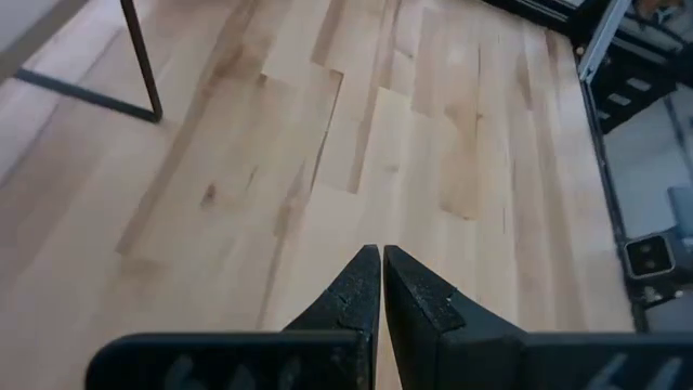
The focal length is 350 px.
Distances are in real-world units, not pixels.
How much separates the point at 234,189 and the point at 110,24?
0.225m

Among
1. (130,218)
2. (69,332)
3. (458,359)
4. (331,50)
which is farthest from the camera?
(331,50)

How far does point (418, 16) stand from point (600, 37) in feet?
1.002

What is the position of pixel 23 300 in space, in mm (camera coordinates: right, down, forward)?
(-223, 70, 238)

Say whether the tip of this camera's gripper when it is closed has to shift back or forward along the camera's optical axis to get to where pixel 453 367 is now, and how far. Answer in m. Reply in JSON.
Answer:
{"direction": "back", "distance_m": 0.057}

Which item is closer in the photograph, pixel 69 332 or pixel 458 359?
pixel 458 359

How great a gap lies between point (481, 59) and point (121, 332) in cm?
53.6

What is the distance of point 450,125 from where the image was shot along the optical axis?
432 millimetres

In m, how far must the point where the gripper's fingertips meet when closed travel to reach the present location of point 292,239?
0.211

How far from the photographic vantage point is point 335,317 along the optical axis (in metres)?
0.062

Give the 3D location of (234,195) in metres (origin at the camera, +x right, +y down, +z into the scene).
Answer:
(-0.103, -0.003, 0.313)

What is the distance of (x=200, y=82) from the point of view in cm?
35.6

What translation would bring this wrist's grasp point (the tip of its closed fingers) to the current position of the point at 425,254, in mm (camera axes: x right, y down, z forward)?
(63, 35, 232)

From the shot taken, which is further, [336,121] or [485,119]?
[485,119]

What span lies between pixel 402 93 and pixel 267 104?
16.6 centimetres

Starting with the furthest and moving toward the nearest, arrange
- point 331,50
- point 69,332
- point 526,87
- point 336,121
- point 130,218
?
1. point 526,87
2. point 331,50
3. point 336,121
4. point 130,218
5. point 69,332

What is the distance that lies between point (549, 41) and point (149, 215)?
0.656m

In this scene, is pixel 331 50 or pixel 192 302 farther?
pixel 331 50

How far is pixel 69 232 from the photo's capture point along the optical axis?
0.865 feet

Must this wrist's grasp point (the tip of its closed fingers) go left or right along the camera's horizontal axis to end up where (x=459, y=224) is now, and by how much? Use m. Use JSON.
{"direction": "right", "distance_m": 0.106}

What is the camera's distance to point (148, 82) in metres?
0.284

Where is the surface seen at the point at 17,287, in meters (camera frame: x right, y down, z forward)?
(-0.229, 0.061, 0.240)

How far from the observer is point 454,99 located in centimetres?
45.6

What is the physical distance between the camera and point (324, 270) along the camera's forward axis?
307mm

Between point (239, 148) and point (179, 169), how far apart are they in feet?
0.187

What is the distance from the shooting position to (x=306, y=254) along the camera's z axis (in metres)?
0.309

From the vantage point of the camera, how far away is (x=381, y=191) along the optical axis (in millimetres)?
360
